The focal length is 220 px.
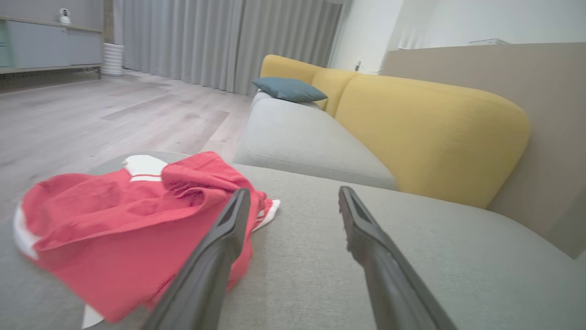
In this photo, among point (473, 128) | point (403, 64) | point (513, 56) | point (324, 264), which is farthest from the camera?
point (403, 64)

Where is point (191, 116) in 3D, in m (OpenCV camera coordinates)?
(-0.890, -0.518, 1.944)

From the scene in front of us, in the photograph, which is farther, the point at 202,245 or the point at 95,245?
the point at 95,245

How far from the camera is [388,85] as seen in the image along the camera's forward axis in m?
1.07

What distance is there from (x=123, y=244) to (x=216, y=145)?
1.43 meters

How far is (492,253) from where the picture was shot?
1.285 ft

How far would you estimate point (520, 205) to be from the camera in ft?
2.29

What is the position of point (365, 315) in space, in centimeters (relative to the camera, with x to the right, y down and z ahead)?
(7.6, 14.9, 23.4)

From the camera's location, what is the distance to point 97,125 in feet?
4.39

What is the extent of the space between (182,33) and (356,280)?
4.00m

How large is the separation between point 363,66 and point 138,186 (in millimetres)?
2319

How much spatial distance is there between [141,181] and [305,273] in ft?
0.71

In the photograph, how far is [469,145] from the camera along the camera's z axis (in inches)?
25.60

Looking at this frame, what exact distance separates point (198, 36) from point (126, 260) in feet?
12.78

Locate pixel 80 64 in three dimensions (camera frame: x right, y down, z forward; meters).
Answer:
(-2.048, -1.066, 2.041)

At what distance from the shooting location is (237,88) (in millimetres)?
3588

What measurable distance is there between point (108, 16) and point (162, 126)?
2.09 m

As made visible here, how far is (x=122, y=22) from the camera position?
9.867 feet

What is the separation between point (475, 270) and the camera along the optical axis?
1.100 feet

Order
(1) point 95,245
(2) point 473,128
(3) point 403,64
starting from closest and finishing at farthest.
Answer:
(1) point 95,245 → (2) point 473,128 → (3) point 403,64

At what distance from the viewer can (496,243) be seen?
43.3 cm

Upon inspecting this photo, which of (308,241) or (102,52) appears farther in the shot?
(102,52)

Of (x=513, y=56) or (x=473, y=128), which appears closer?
(x=473, y=128)
